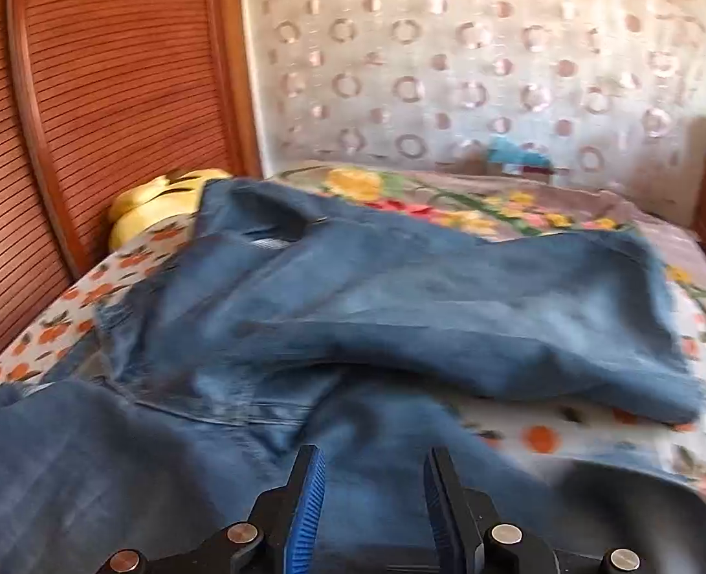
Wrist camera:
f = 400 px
the spot at (586, 366) vs the spot at (675, 197), which is further away -> The spot at (675, 197)
What is the depth value of the spot at (115, 147)? -> 0.84 m
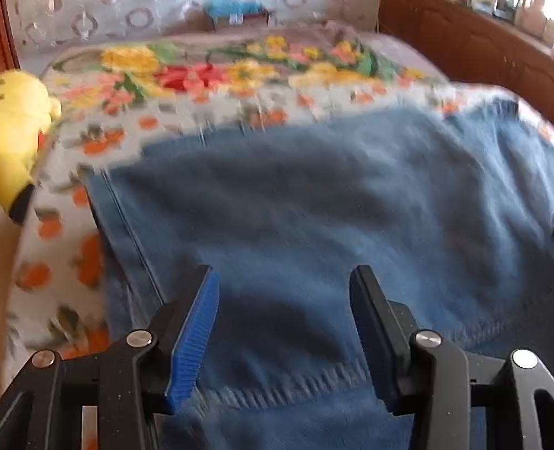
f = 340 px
the spot at (349, 158) vs the spot at (413, 29), which is further away -> The spot at (413, 29)
What is the depth value of the spot at (343, 68)? -> 1.01 m
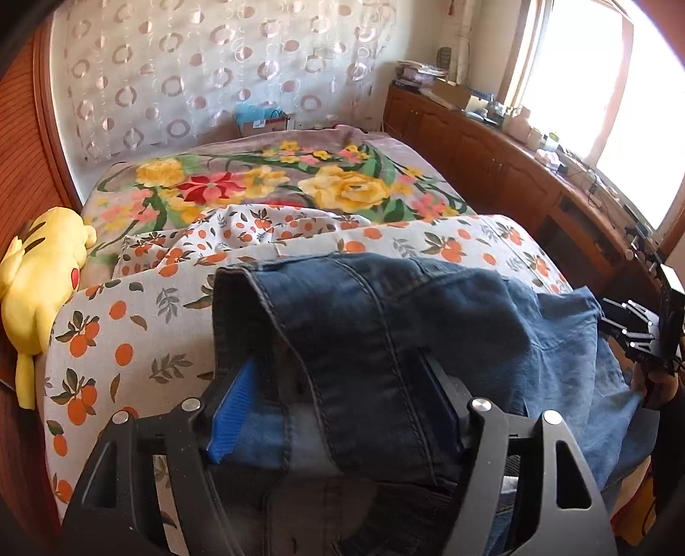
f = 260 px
the spot at (149, 267) vs the spot at (302, 140), which is further away -> The spot at (302, 140)
What is the depth value of the spot at (431, 411)? -> 0.08 m
